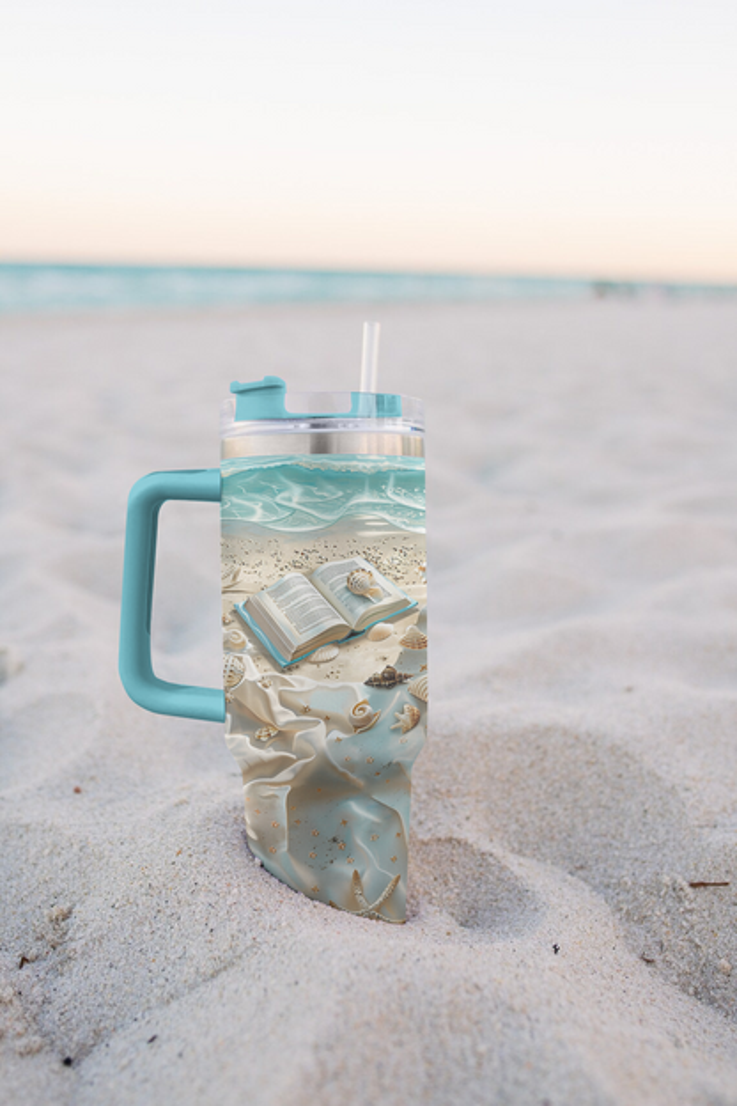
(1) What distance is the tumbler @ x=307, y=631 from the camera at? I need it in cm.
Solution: 49.8 cm
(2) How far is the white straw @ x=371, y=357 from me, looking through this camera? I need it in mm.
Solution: 529 mm
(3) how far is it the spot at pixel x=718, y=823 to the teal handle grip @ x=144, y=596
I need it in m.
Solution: 0.357 m
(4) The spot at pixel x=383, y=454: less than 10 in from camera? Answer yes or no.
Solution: No
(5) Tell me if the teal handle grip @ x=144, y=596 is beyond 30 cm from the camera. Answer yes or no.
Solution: Yes
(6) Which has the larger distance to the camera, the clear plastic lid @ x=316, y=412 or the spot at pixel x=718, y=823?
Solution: The spot at pixel x=718, y=823
